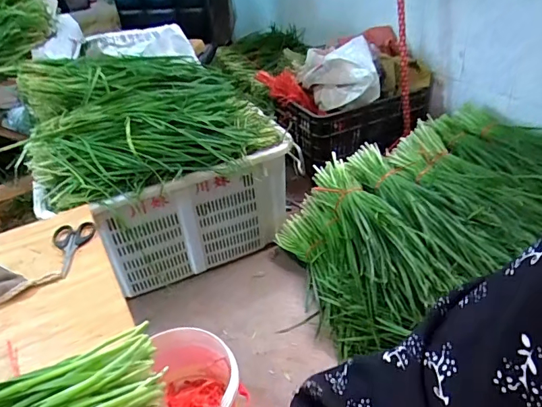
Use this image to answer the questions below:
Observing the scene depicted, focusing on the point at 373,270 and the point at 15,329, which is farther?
the point at 373,270

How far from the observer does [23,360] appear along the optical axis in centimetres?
50.6

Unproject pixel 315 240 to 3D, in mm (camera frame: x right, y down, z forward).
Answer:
(133, 111, 1321)

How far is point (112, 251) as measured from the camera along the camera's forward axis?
46.13 inches

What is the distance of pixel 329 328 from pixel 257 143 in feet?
1.72

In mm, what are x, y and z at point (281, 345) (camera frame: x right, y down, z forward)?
(27, 368, 1133)

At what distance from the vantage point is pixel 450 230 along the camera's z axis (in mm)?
1111

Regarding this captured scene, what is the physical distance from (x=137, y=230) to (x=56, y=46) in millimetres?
594

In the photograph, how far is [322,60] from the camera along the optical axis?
171.2cm

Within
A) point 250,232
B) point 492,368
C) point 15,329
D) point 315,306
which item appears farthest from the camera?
point 250,232

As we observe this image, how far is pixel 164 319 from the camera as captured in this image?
52.47 inches

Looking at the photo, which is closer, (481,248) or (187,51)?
(481,248)

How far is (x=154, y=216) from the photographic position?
116.4cm

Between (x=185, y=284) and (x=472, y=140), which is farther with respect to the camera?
(x=472, y=140)

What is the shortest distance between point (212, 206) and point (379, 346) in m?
0.57

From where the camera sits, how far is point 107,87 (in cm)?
112.5

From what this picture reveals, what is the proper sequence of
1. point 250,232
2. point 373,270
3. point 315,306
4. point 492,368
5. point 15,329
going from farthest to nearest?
1. point 250,232
2. point 315,306
3. point 373,270
4. point 15,329
5. point 492,368

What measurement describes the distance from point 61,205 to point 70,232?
0.41 m

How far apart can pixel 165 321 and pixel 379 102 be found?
3.876 feet

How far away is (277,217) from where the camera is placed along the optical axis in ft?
4.58

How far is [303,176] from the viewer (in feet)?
4.44

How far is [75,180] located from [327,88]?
992 mm

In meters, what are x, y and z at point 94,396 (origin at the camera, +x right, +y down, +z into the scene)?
(-0.165, 0.180, 0.408)
